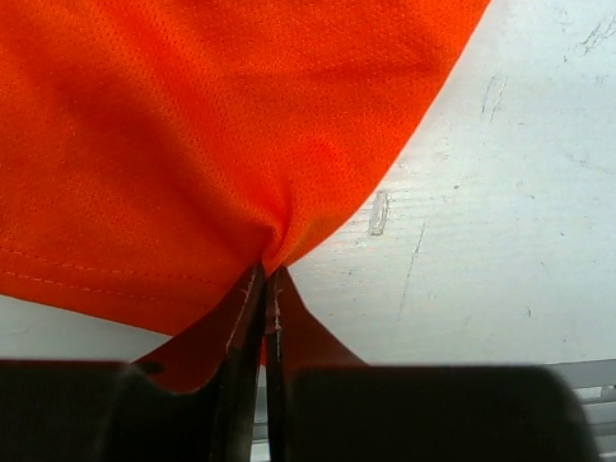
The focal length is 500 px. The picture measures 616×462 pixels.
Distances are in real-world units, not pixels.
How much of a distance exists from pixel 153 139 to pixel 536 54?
112mm

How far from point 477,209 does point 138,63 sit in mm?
108

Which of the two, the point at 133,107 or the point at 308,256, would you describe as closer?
the point at 133,107

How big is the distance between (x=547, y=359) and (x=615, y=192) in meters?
0.062

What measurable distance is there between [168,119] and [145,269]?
0.044 m

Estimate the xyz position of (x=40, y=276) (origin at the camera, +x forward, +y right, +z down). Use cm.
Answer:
(13.7, -7.5, 1.3)

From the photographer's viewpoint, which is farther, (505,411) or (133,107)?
(133,107)

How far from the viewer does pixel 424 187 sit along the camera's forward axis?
0.500ft

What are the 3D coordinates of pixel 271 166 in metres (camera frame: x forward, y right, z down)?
(0.138, -0.010, -0.018)

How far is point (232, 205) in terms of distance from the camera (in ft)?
0.444

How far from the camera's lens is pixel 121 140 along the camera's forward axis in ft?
0.425

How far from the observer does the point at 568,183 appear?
16.1cm

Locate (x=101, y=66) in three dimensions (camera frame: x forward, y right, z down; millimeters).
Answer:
(121, -52, -41)

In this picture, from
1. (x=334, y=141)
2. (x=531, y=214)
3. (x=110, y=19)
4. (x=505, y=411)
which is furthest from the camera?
(x=531, y=214)

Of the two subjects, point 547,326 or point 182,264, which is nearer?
point 182,264

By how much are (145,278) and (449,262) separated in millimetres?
94

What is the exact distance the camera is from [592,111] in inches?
6.10

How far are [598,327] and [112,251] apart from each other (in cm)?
16.6

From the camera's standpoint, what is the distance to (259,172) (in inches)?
5.40

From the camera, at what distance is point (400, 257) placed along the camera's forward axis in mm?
158

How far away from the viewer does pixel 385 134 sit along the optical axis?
0.143 m

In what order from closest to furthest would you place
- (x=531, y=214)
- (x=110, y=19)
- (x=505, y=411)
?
(x=505, y=411) → (x=110, y=19) → (x=531, y=214)

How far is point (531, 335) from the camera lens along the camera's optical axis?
0.176m
